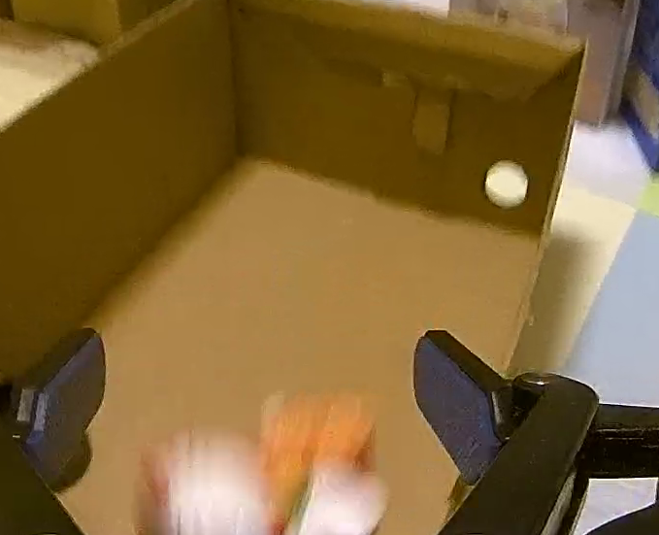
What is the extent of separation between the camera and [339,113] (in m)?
0.421

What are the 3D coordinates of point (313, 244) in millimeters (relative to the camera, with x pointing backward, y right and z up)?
(-418, -9, 13)

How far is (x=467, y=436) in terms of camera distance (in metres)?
0.110

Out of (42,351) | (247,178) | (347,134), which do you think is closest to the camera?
(42,351)

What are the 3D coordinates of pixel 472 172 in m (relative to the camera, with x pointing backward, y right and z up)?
(-0.411, 0.082, 0.053)

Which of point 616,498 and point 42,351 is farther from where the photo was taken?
point 42,351

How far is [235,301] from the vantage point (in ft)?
1.261

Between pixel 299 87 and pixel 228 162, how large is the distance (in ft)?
0.247

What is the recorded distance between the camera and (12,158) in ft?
0.925

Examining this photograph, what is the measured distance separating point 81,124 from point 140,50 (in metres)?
0.053

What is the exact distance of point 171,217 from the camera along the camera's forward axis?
1.386 ft

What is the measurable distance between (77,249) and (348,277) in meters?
0.146

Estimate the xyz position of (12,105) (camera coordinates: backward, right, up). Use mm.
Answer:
(-1046, -497, 247)

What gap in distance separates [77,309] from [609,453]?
1.048 ft

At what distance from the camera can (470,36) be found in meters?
0.353

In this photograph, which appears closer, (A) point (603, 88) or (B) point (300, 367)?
(B) point (300, 367)

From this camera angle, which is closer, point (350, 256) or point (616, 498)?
point (616, 498)

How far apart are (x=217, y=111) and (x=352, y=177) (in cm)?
9.3

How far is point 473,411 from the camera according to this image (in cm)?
10.8

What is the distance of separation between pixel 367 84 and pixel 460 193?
3.33 inches

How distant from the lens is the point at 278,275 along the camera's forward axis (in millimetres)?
400

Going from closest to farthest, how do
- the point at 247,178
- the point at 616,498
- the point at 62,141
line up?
the point at 616,498 → the point at 62,141 → the point at 247,178

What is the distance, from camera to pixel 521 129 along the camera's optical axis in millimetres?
378
